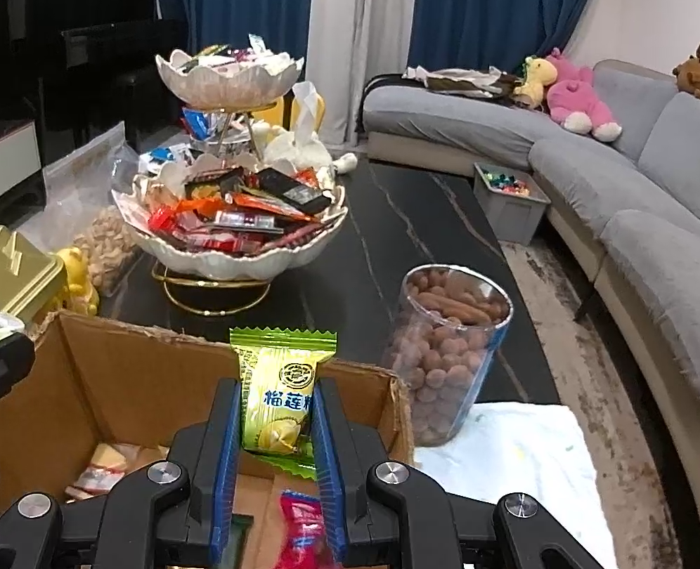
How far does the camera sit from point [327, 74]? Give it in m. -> Depth: 2.259 metres.
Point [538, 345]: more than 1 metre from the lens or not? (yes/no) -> no
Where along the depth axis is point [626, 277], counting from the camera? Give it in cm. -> About 97.8 centimetres.
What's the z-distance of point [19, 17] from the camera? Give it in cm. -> Approximately 110.5 centimetres.
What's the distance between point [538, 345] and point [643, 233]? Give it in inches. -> Roughly 27.1 inches.
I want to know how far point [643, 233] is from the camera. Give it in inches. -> Its depth is about 37.0 inches.
